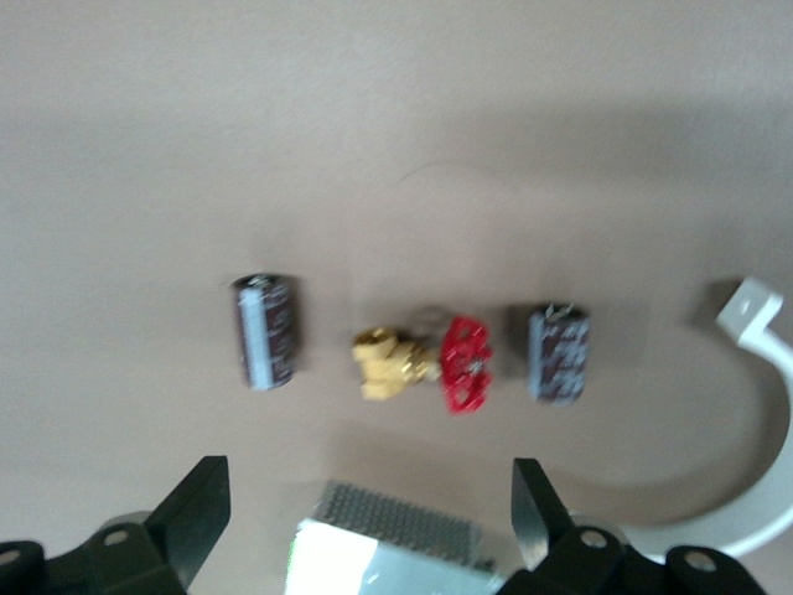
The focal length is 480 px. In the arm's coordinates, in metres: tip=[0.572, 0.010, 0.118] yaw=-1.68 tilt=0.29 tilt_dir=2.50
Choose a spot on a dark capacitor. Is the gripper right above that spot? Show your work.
Dark capacitor: at (264, 331)
Where the gripper would land: (408, 355)
Offset right in the image ≈ -0.078 m
Offset up in the image ≈ 0.014 m
Image right, in the arm's axes = (cos(yaw), sin(yaw)) = (cos(-1.68), sin(-1.68)) = (-0.109, -0.994)
Image up, in the arm's axes = (-sin(yaw), cos(yaw)) = (0.994, -0.109)
Move = offset right × image right + offset up × image up = -0.078 × (-0.109, -0.994) + 0.014 × (0.994, -0.109) = (0.022, 0.076) m
New position = tip + move = (0.572, 0.010) + (0.022, 0.076) = (0.594, 0.086) m
Distance to move = √(0.022² + 0.076²) = 0.079 m
Lined up (within 0.02 m)? 0.079 ≥ 0.02, so no
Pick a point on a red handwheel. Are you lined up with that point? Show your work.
Red handwheel: at (466, 365)
Where the gripper would land: (408, 355)
Offset right in the image ≈ 0.032 m
Offset up in the image ≈ 0.004 m
Image right, in the arm's axes = (cos(yaw), sin(yaw)) = (cos(-1.68), sin(-1.68)) = (-0.109, -0.994)
Image up, in the arm's axes = (-sin(yaw), cos(yaw)) = (0.994, -0.109)
Move = offset right × image right + offset up × image up = 0.032 × (-0.109, -0.994) + 0.004 × (0.994, -0.109) = (0.000, -0.032) m
New position = tip + move = (0.572, 0.010) + (0.000, -0.032) = (0.572, -0.022) m
Distance to move = √(0.000² + (-0.032)²) = 0.032 m
Lined up (within 0.02 m)? 0.032 ≥ 0.02, so no
